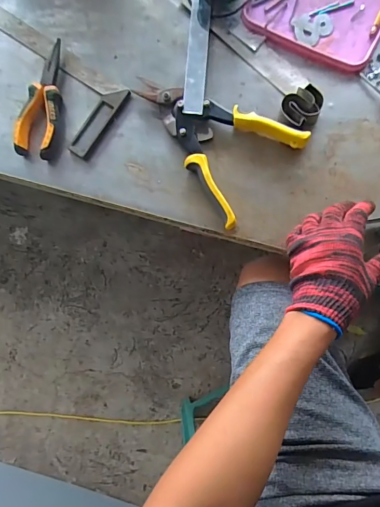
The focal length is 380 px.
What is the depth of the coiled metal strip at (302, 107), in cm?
50.0
